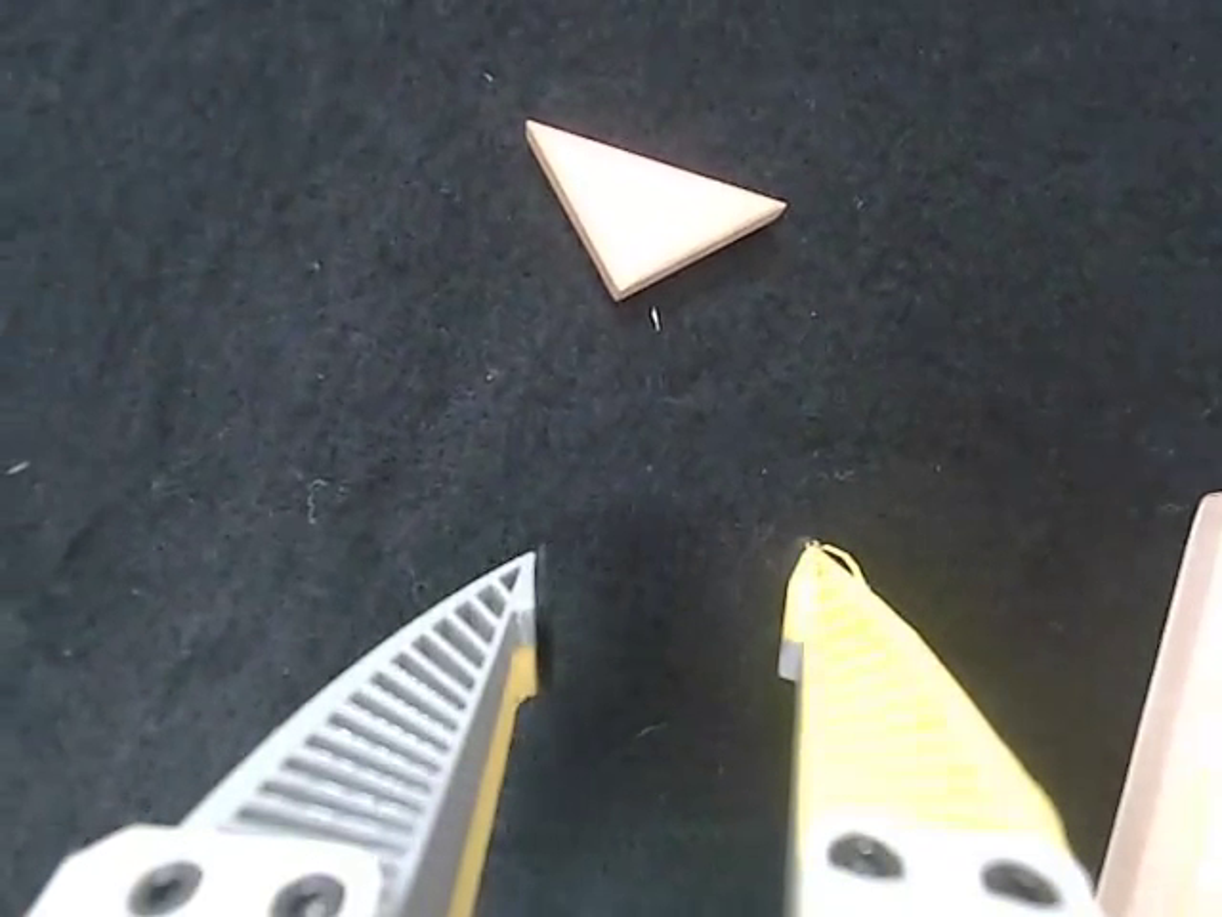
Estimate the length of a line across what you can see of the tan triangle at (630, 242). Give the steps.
Actual size ≈ 2.7 cm
Edge pixels: (613, 297), (657, 161)
Size in pixels = √((657 − 613)² + (297 − 161)²) = 143 px
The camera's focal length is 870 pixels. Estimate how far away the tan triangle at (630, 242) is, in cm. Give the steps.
Distance = focal length × actual size ÷ size in pixels = 870 × 2.7 ÷ 143 = 16.4 cm
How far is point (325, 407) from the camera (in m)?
0.158
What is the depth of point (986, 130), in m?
0.171
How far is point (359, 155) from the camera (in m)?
0.164
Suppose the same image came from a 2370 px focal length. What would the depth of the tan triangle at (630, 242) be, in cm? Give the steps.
Distance = focal length × actual size ÷ size in pixels = 2370 × 2.7 ÷ 143 = 44.7 cm
